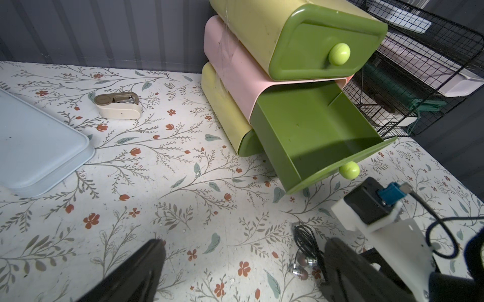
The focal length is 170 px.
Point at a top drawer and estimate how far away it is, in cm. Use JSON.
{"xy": [316, 39], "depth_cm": 19.1}
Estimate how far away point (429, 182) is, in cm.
42.6
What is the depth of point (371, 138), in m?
0.281
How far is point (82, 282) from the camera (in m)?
0.174
